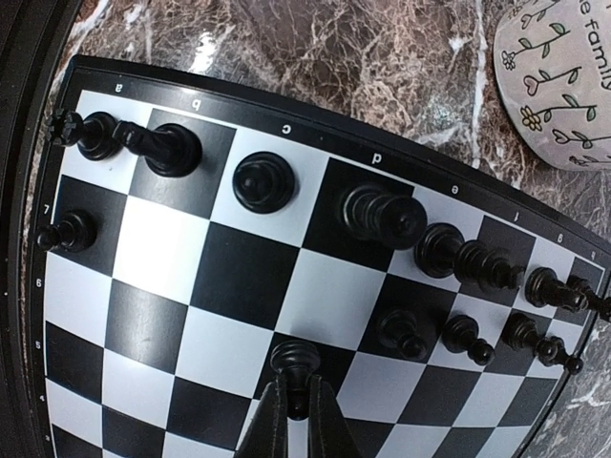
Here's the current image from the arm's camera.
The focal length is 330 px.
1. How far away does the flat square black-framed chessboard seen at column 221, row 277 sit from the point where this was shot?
Close to 10.8 centimeters.
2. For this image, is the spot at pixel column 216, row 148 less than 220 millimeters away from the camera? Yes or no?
yes
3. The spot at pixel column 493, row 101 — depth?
Roughly 12.1 centimeters.
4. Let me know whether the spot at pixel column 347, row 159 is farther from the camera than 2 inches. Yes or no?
yes
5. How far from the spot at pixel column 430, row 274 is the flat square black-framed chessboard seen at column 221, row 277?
About 7.2 centimeters, straight-line.
